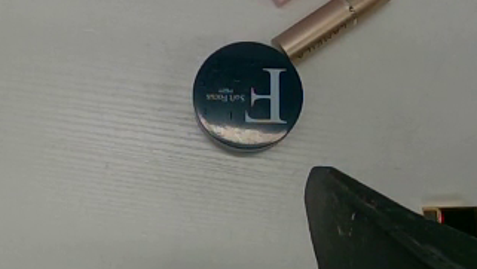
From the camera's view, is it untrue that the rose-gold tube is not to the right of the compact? yes
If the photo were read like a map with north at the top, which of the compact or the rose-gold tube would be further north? the rose-gold tube
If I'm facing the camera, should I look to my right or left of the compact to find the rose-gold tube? left
